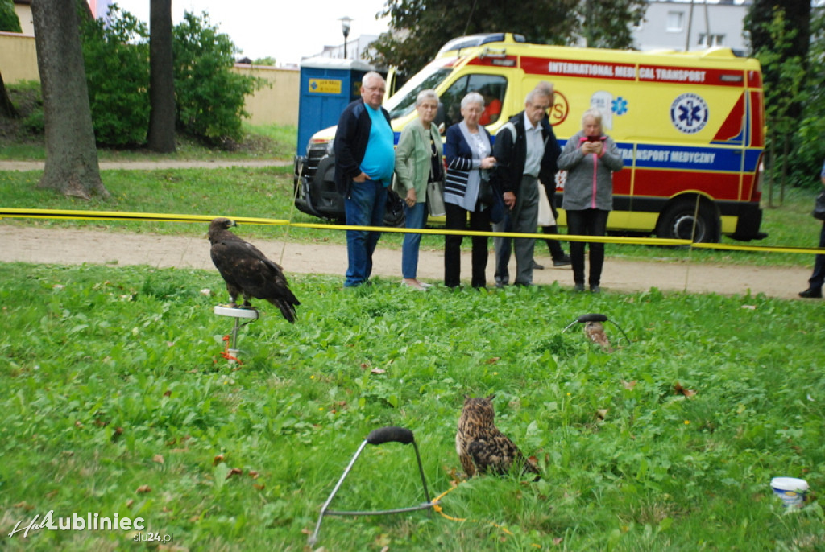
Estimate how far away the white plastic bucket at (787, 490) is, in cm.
396.5
